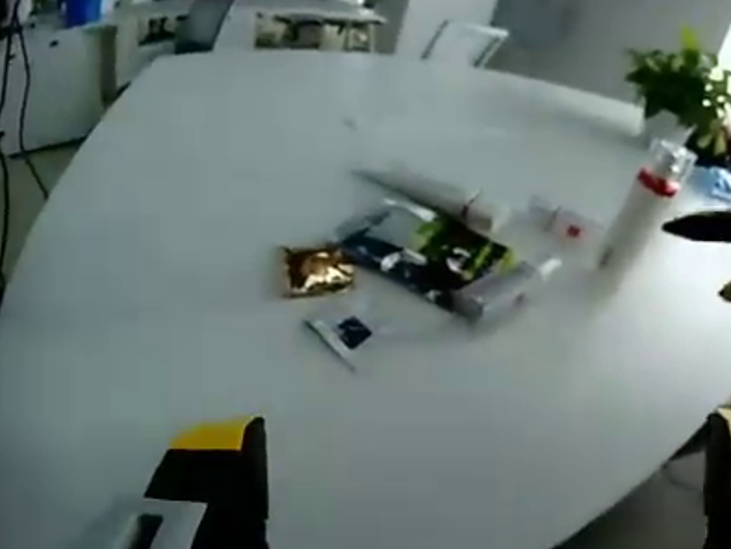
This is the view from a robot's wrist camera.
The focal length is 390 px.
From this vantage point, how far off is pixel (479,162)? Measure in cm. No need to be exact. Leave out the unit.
54
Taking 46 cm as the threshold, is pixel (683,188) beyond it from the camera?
Yep
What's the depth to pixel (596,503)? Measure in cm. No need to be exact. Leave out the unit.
19
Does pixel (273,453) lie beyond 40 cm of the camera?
Nope
